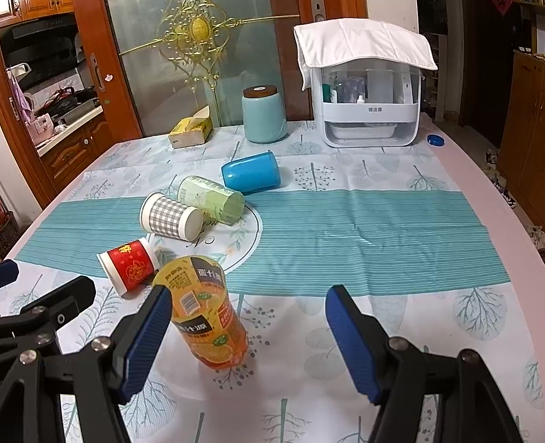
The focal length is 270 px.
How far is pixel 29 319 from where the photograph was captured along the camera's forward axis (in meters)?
0.075

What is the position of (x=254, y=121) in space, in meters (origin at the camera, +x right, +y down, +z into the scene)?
(-0.042, -0.250, 0.646)

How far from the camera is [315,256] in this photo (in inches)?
15.01

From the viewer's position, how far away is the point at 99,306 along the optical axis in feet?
1.094

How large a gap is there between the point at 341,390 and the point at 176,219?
0.322 metres

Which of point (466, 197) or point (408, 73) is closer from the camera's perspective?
point (466, 197)

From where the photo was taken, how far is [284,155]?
2.032ft

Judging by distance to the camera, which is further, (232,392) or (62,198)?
(62,198)

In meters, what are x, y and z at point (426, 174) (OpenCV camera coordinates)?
(0.331, -0.098, 0.509)

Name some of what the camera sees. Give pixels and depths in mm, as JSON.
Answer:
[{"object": "grey checked cup", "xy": [170, 215], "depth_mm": 395}, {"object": "green cup", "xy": [209, 197], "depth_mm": 426}, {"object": "red cup", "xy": [127, 263], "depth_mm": 331}, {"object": "blue cup", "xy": [251, 173], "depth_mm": 486}]

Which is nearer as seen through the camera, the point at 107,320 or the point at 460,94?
the point at 107,320

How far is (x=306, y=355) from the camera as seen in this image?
0.271 metres

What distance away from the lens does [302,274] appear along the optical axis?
360mm

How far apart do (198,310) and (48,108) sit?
1.945 meters

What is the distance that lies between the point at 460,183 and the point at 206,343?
557 mm

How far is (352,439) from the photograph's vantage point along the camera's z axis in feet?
0.627

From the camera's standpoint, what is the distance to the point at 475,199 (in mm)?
430

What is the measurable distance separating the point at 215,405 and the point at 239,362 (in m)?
0.058
